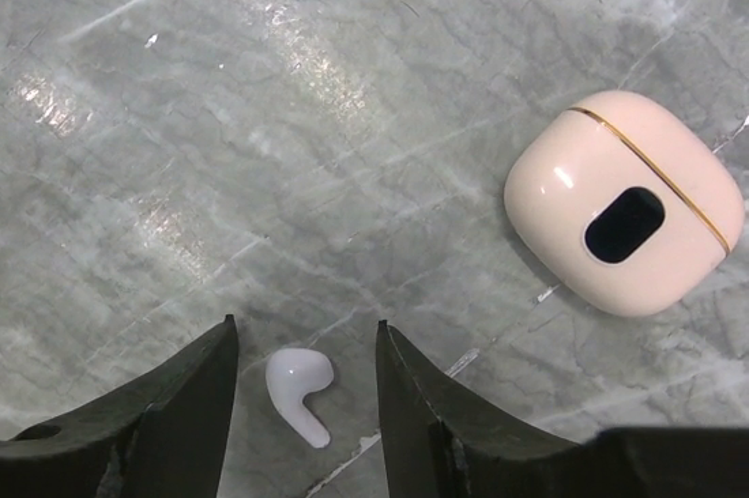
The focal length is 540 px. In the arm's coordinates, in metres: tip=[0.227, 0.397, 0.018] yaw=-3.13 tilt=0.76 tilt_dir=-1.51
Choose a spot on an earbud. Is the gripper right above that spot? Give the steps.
Earbud: at (296, 370)
Going straight down, the gripper lands at: (305, 333)
Error right in the picture: about -0.002 m
Error up in the picture: about -0.010 m
Picture right, in the arm's axes = (cos(yaw), sin(yaw)) = (cos(-3.13), sin(-3.13)) = (-1.000, -0.012)
Picture up, in the arm's axes = (-sin(yaw), cos(yaw)) = (0.012, -1.000)
Move = error right * picture right + error up * picture up = -0.002 * (-1.000, -0.012) + (-0.010) * (0.012, -1.000) = (0.002, 0.010) m
New position = tip + move = (0.227, 0.397) + (0.002, 0.010) = (0.229, 0.407) m
Length of the move = sqrt(0.002^2 + 0.010^2) = 0.010 m
Lined up (within 0.02 m)? 0.010 < 0.02, so yes
